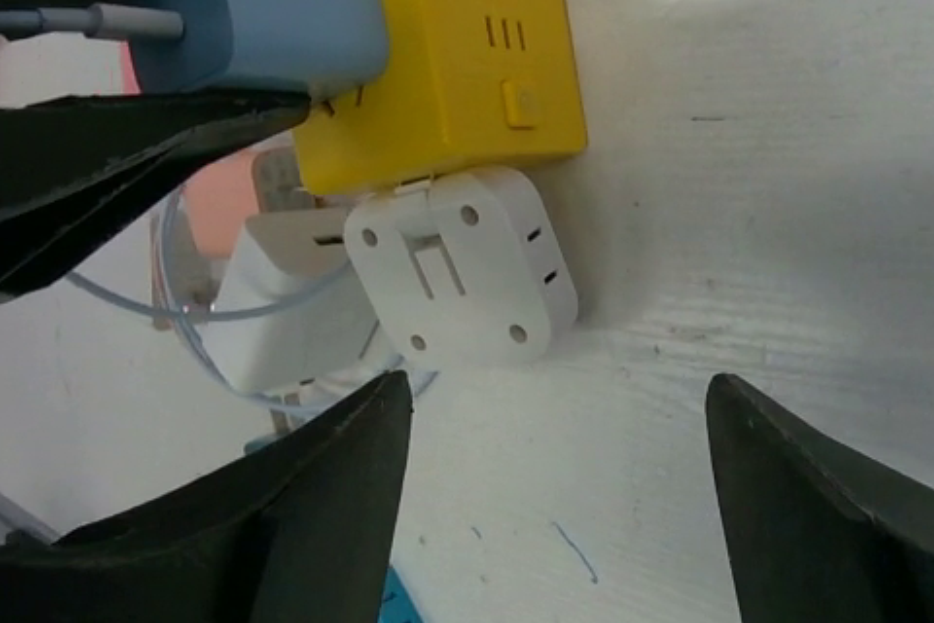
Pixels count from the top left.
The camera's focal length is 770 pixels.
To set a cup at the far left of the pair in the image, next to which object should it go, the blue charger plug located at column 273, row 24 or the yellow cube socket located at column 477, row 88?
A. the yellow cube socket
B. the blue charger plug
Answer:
B. the blue charger plug
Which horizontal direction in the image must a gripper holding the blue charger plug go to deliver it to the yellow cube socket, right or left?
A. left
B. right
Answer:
B. right
